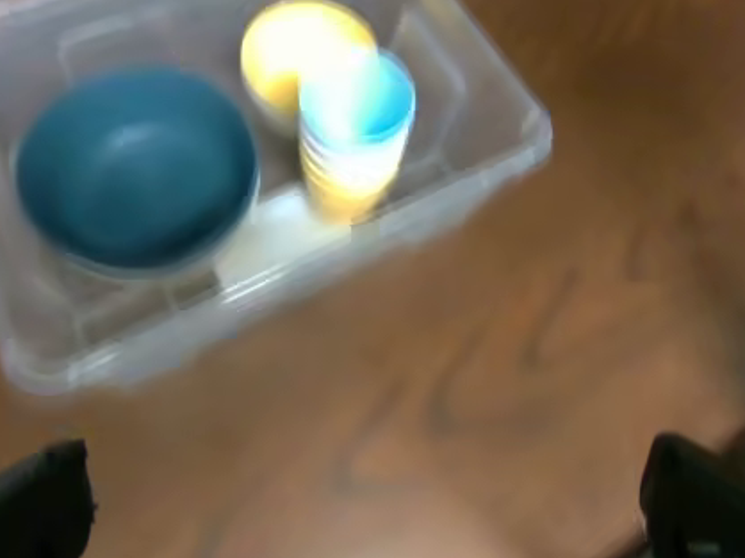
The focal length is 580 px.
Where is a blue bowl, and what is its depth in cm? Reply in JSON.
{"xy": [134, 159], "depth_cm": 47.0}
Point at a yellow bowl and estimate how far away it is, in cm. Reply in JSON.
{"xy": [302, 34], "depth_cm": 51.4}
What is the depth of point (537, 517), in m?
0.449
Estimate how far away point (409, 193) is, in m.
0.534
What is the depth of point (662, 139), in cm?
59.6
